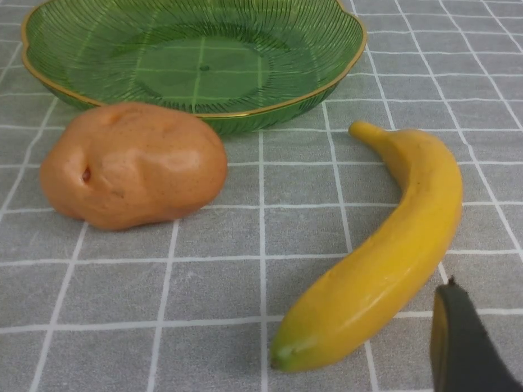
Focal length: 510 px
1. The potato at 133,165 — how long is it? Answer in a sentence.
Measured end to end, the potato at 133,165 is approximately 93mm.
